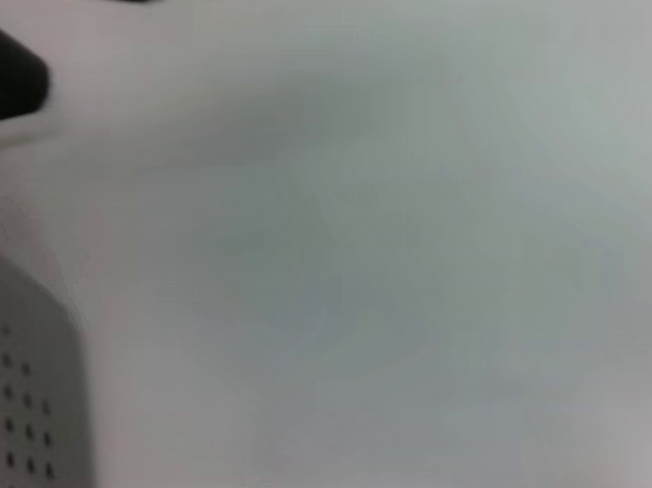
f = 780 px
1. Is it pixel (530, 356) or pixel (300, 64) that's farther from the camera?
Pixel (300, 64).
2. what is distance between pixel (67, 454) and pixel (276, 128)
Roughly 14.3 cm.
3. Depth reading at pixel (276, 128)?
Roughly 31.4 cm.
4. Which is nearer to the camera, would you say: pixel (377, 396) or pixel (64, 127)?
Pixel (377, 396).
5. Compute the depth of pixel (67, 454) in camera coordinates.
Roughly 24.6 cm.
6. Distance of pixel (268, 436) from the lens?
Roughly 26.3 cm.
